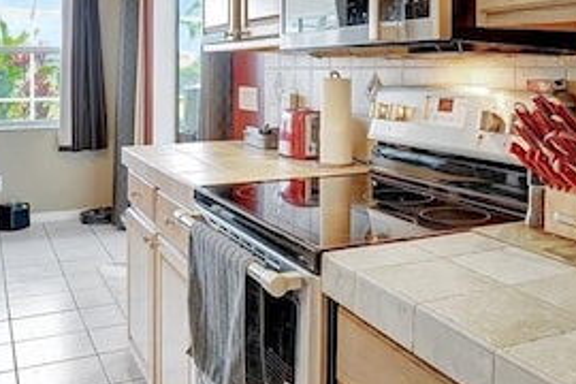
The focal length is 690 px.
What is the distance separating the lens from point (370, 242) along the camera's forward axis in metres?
1.28

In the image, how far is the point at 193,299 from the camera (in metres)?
1.76

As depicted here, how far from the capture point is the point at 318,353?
1235 mm

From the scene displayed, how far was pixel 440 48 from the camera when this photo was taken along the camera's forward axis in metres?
1.48

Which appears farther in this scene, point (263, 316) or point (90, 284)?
point (90, 284)

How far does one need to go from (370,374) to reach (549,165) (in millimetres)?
521

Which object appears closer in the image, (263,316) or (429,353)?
(429,353)

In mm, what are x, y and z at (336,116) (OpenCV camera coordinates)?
(166, -255, 2283)

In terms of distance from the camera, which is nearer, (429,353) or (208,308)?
(429,353)

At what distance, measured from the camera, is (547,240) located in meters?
1.25

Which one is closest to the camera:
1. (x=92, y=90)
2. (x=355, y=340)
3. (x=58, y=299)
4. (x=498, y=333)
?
(x=498, y=333)

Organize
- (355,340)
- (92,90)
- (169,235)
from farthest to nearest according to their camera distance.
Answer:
(92,90) > (169,235) > (355,340)

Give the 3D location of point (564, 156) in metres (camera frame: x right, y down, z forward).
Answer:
(0.51, -0.07, 1.24)

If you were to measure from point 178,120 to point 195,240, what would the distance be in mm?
3661

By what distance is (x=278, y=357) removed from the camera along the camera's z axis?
55.0 inches

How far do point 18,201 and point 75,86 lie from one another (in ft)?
3.30

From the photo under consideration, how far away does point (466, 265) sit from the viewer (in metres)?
1.12

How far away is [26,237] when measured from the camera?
17.1 feet

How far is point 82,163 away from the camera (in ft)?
18.9

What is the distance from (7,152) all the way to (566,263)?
5.20 meters

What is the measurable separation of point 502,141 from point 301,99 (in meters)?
1.15

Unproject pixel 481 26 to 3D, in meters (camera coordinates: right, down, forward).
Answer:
(0.39, -0.33, 1.32)

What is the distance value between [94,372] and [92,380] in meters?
0.08
